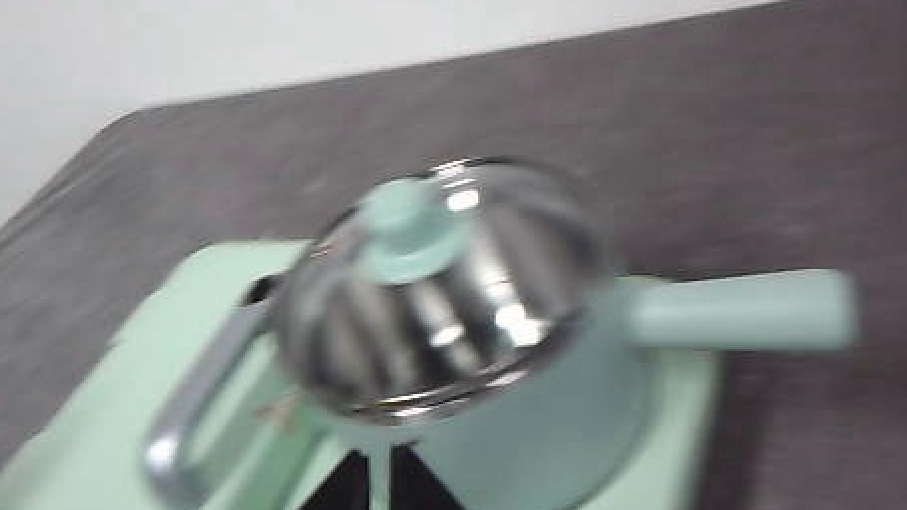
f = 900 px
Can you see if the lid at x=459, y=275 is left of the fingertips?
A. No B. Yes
A. No
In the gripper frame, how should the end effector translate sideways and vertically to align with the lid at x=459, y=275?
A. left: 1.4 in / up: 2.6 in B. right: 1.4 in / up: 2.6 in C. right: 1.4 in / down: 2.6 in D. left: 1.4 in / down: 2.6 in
C. right: 1.4 in / down: 2.6 in
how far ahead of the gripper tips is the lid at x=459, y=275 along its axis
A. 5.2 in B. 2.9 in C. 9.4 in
C. 9.4 in
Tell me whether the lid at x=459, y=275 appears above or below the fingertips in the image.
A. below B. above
B. above
